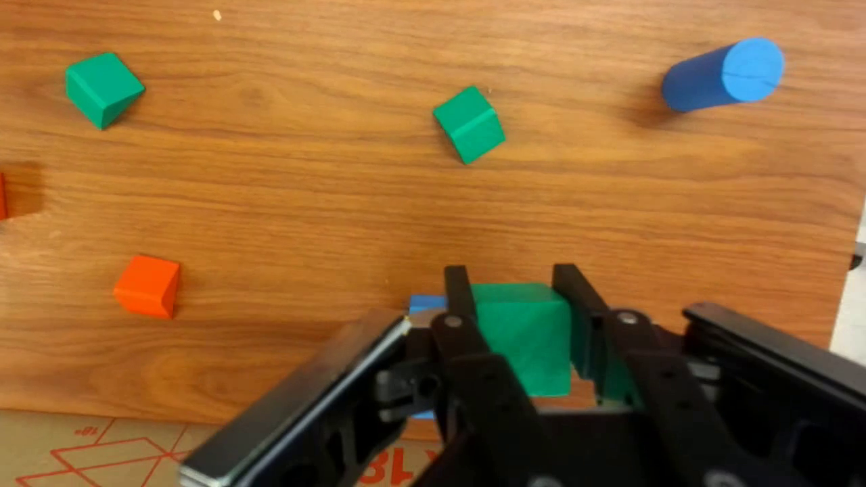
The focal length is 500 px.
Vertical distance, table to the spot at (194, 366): 0.0 cm
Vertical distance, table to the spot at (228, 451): 24.2 cm
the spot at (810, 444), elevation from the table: 22.2 cm
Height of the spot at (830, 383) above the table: 22.4 cm
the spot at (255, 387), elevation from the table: 0.0 cm
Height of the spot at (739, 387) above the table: 20.7 cm
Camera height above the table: 31.7 cm
